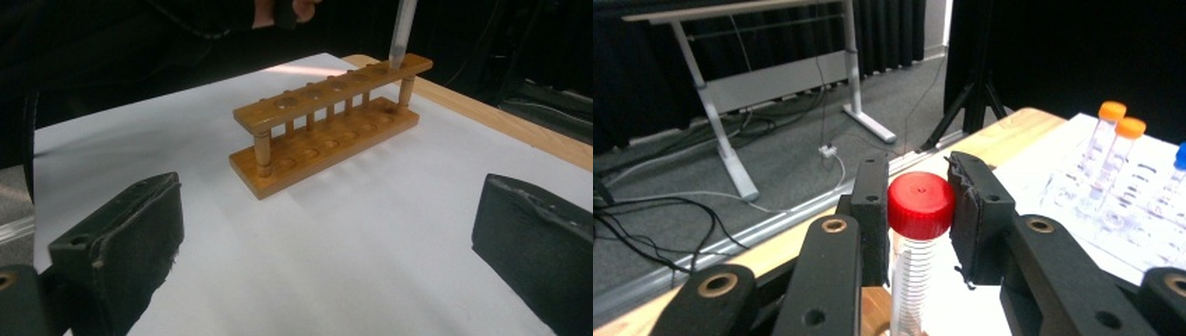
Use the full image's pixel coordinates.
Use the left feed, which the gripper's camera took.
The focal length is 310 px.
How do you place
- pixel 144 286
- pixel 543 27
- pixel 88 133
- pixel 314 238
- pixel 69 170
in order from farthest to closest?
1. pixel 543 27
2. pixel 88 133
3. pixel 69 170
4. pixel 314 238
5. pixel 144 286

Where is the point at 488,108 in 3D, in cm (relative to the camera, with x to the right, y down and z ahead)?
(30.3, -9.3, 47.4)

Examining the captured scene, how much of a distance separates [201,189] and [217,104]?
188 millimetres

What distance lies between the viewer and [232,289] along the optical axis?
23.1 centimetres

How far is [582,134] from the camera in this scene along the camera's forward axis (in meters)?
1.440

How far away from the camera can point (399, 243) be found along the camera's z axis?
0.853ft

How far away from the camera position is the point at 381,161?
34.6 cm

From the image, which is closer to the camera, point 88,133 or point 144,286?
point 144,286

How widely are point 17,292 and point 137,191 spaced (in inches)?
1.17

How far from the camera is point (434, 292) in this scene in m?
0.225

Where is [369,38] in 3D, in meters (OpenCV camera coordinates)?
(0.372, -0.649, 1.525)

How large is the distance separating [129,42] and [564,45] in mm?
2189

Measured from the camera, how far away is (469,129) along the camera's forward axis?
1.285 feet

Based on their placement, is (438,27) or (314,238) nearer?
(314,238)

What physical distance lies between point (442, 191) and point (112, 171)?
360 millimetres

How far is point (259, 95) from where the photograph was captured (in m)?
0.480

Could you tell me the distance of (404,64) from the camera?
345mm
